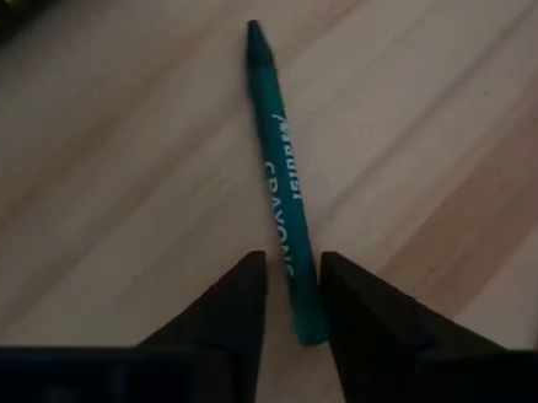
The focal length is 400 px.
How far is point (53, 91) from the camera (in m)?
0.09
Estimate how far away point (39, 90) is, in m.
0.09
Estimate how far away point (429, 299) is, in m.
0.11
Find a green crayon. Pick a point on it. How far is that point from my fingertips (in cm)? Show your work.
Where the fingertips would meet: at (297, 274), depth: about 11.0 cm
Green crayon: at (262, 71), depth: about 9.9 cm
Ahead = object depth - fingertip depth = 9.9 - 11.0 = -1.1 cm
Right of the fingertips: about -1.0 cm
Down from the fingertips: about -5.2 cm
Total distance = sqrt(ahead^2 + right^2 + down^2) = sqrt((-1.1)^2 + (-1.0)^2 + (-5.2)^2) = 5.4 cm
